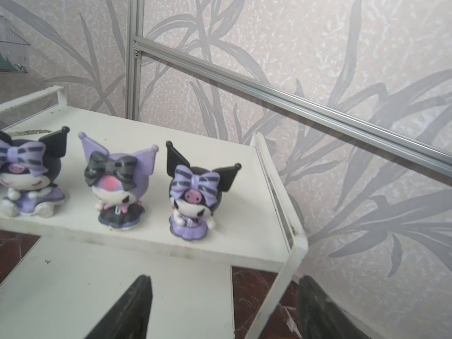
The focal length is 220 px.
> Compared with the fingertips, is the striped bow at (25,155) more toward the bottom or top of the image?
The striped bow at (25,155) is nearer the top of the image than the fingertips.
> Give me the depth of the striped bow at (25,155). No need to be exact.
Depth: 135 mm.
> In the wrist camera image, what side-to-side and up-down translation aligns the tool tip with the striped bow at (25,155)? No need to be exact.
117 mm to the left and 28 mm up, then it's aligned.
